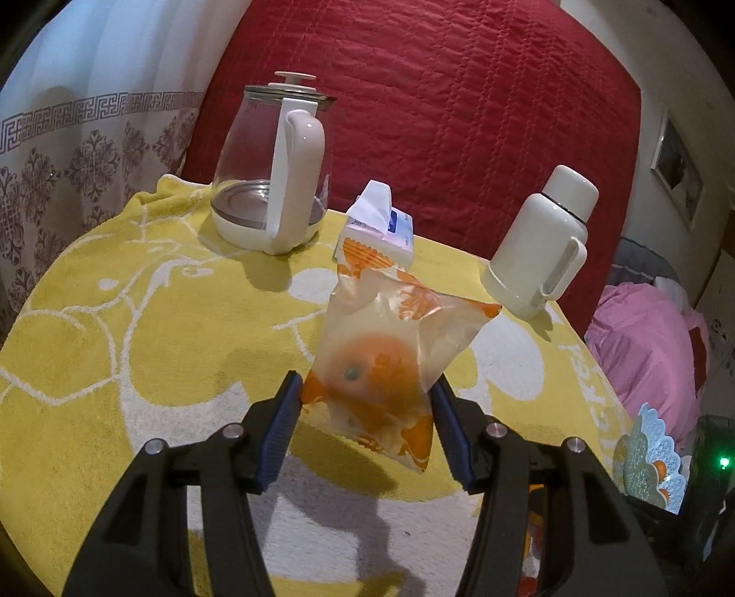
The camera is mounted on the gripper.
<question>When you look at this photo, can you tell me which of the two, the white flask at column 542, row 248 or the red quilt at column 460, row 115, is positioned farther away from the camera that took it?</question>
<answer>red quilt</answer>
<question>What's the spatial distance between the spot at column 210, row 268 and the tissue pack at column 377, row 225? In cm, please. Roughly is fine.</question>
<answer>20</answer>
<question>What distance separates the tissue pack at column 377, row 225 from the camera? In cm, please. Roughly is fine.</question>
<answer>34</answer>
